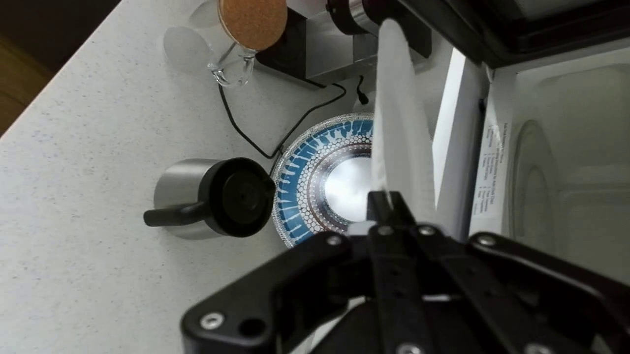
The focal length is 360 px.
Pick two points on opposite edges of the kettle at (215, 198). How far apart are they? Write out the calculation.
True size ≈ 21.5 cm
Endpoints: (154, 200), (272, 197)
Size in pixels = sqrt((272 - 154)^2 + (200 - 197)^2) = 118 px
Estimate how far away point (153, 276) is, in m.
0.647
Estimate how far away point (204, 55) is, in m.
0.759
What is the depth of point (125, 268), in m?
0.613
